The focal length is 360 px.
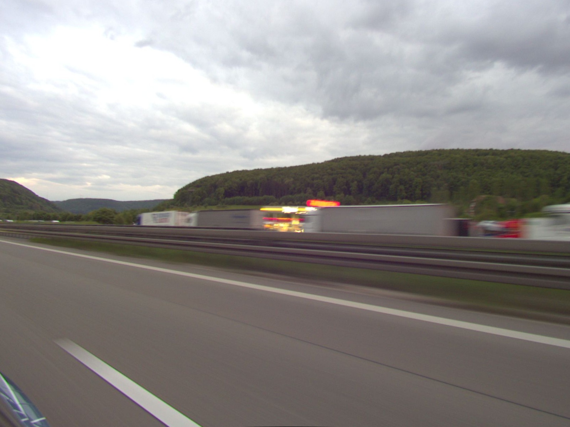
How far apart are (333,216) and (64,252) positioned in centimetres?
2717

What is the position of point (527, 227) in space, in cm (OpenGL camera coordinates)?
(2694, -151, -3907)

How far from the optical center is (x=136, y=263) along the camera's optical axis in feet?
39.6

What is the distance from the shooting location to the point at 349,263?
25.2 ft

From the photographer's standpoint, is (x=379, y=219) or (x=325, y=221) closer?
(x=379, y=219)

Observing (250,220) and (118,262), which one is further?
(250,220)

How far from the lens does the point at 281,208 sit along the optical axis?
217ft

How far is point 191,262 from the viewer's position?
12.1 metres

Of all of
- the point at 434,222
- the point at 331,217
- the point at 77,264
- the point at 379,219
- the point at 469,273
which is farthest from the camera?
the point at 331,217

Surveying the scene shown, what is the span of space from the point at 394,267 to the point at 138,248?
12306 mm

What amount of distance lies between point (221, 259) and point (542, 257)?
8.65m

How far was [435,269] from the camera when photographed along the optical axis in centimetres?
646

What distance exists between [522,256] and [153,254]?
12.2 m

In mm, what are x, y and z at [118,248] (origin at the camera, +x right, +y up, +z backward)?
(-7720, -1570, -16619)

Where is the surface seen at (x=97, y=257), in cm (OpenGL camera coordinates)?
(-731, -166, -1398)

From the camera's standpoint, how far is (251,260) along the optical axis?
10.6 m

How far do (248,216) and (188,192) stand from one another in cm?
1243

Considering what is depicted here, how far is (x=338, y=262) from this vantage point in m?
7.86

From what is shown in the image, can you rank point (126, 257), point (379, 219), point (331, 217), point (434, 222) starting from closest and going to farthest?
point (126, 257) → point (434, 222) → point (379, 219) → point (331, 217)

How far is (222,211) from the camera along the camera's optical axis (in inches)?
2075

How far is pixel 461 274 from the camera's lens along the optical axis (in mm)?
6211

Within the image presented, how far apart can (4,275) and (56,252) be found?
729cm

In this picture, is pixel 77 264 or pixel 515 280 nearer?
pixel 515 280
